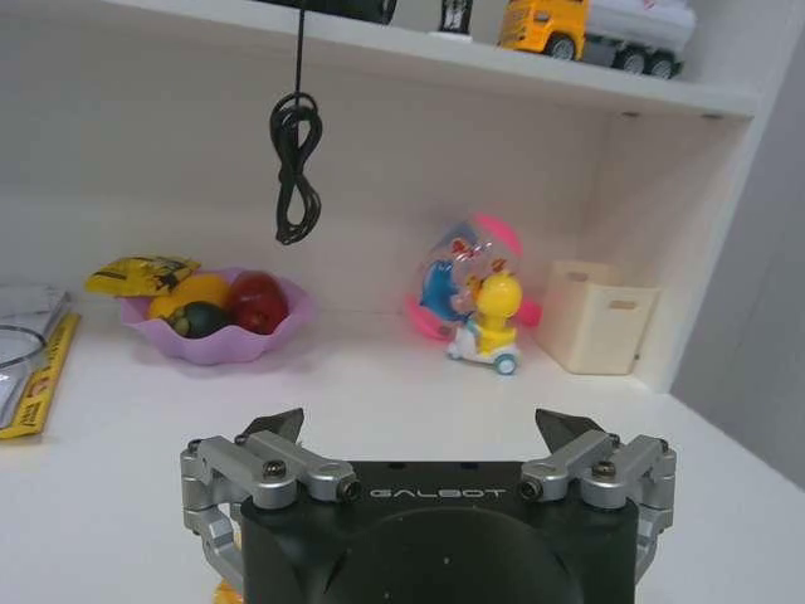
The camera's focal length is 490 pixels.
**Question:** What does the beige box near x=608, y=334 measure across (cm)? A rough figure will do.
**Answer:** 14 cm.

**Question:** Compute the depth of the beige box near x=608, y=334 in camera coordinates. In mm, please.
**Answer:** 590 mm.

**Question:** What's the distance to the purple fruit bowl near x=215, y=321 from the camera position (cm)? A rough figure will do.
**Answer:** 51 cm.

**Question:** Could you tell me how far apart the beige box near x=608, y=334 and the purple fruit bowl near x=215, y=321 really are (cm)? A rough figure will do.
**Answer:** 45 cm.

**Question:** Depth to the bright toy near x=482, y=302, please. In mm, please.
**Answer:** 575 mm.

